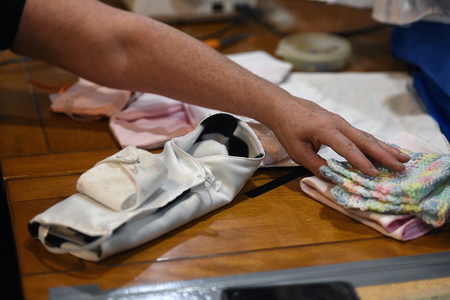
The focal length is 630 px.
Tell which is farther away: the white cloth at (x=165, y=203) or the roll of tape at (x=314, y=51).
The roll of tape
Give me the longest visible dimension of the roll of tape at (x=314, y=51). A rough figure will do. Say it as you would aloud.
One hundred thirty-six millimetres
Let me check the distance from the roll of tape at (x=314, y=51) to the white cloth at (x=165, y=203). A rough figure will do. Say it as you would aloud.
Six hundred two millimetres
